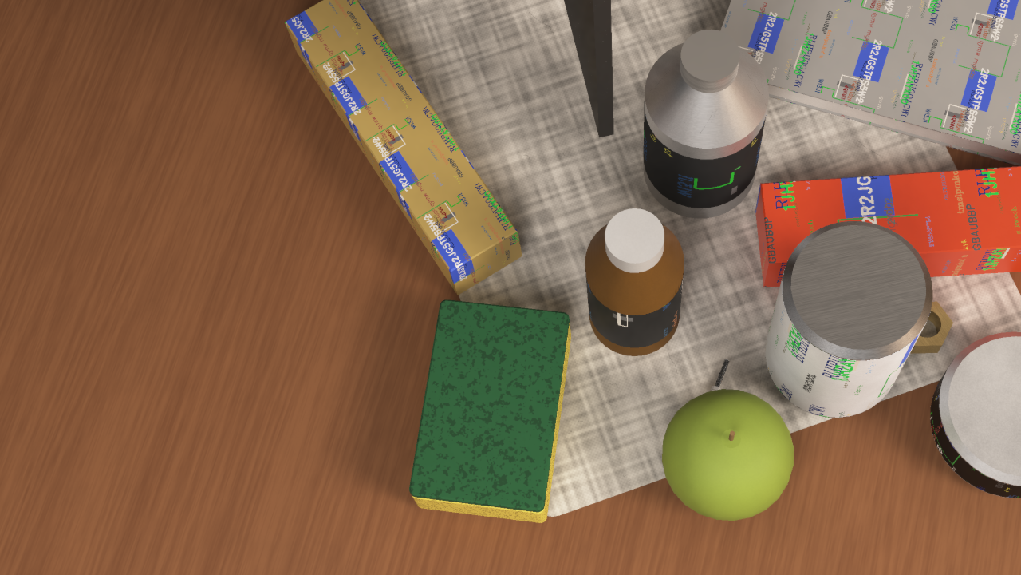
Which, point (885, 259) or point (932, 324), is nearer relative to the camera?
point (885, 259)

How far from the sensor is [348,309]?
0.891 meters

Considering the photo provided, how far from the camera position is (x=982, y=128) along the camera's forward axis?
88.6cm

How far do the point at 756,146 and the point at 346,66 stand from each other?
0.247 metres

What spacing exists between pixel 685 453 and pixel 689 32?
0.939 feet

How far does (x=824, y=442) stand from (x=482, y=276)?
0.215 m

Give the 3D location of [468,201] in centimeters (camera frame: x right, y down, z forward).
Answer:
(-2.4, -4.9, 86.7)

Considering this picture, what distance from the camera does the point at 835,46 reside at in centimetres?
91.1

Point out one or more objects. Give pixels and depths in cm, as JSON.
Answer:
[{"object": "box", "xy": [405, 142], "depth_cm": 88.3}, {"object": "bolt", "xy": [720, 375], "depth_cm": 85.6}]

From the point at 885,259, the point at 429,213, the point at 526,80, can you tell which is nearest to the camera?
the point at 885,259

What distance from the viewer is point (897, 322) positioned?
74.9 cm

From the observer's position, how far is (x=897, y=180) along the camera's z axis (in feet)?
2.797

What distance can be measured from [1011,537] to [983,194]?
7.38 inches

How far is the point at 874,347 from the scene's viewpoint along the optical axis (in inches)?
29.33

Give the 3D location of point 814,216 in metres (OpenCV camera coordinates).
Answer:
(0.169, -0.040, 0.848)

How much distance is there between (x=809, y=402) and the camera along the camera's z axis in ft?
2.720

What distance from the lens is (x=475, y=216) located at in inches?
34.00

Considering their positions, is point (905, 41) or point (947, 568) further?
point (905, 41)
